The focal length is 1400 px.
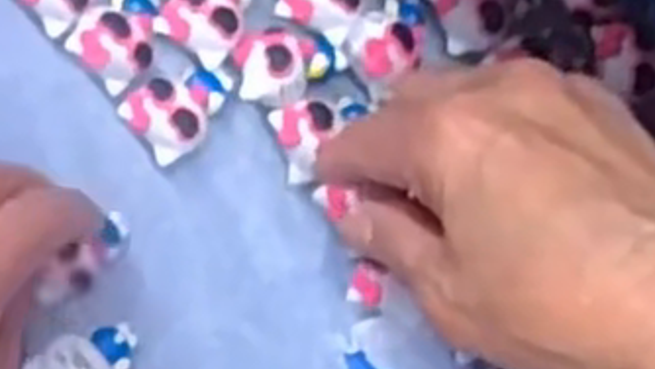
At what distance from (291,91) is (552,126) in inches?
5.31

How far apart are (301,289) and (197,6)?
9.6cm

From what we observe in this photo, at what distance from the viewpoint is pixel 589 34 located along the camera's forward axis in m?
0.45

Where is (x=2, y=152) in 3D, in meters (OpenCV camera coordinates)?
(-0.107, -0.011, 0.459)

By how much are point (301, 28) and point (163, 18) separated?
0.147ft

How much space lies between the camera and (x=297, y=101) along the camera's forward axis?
444 mm

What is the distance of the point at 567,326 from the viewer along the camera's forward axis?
0.31 m

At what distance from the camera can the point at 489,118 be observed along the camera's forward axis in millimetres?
327

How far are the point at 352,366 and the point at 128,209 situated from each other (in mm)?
89

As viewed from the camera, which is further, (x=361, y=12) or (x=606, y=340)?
(x=361, y=12)

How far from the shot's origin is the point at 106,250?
1.486ft

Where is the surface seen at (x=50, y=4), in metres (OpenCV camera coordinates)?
(-0.089, -0.058, 0.449)

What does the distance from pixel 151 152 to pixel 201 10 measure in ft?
0.16

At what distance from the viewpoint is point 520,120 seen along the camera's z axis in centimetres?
32.6

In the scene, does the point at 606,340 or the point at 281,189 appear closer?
the point at 606,340

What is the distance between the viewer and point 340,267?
1.476 ft

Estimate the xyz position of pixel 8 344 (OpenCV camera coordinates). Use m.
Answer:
(-0.093, 0.046, 0.404)

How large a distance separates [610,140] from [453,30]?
131 mm

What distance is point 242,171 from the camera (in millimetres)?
456

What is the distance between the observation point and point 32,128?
1.506 feet
